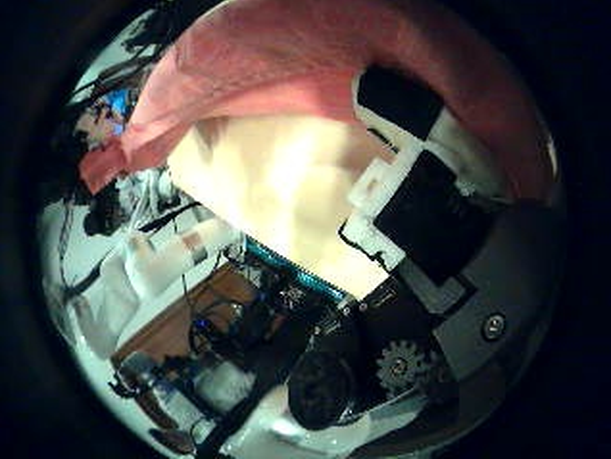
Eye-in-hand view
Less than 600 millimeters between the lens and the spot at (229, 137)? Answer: Yes.
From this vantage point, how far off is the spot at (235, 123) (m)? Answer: 0.211 meters.
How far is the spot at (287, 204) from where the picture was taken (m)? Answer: 0.241 meters.
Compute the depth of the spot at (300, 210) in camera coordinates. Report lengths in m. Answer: 0.234 meters.
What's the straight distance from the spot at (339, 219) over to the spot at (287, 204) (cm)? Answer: 9.0 centimeters.
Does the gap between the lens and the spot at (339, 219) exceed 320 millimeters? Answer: No.
